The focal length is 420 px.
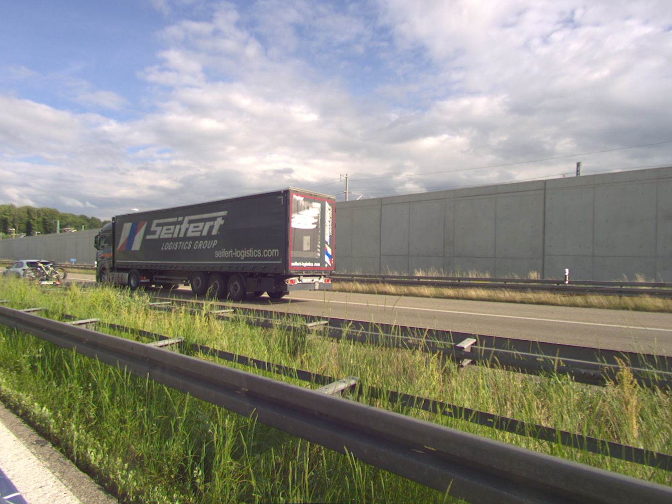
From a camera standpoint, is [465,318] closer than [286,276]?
Yes

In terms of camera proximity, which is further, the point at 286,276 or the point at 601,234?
the point at 601,234

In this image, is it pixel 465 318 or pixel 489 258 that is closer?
pixel 465 318

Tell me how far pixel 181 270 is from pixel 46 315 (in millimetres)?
12503

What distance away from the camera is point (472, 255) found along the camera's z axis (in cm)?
2491

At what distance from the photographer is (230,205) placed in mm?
16084

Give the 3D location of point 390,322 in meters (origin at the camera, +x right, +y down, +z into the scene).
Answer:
(1.36, 1.73, 10.63)

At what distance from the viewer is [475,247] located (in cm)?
2485

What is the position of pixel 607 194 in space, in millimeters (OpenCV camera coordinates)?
(13014, -2695, 20974)

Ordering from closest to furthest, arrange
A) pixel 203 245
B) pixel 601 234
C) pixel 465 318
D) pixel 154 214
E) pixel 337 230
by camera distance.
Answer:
pixel 465 318, pixel 337 230, pixel 203 245, pixel 154 214, pixel 601 234

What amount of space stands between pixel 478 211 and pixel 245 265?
1501 centimetres

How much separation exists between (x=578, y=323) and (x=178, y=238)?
1526 centimetres

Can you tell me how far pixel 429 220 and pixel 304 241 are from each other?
14749 millimetres

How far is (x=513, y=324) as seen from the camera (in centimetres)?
1065

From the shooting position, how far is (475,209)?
24.9 metres

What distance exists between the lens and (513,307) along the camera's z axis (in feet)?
49.3

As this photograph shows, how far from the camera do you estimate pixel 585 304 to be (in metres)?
15.8

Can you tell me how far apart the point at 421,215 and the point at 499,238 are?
4946 millimetres

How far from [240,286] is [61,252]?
6579 centimetres

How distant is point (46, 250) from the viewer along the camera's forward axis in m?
71.3

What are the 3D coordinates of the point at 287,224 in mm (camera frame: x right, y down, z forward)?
(-1662, -931, 14222)

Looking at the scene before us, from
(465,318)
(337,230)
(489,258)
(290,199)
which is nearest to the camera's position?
(465,318)

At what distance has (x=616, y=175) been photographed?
20.8 metres
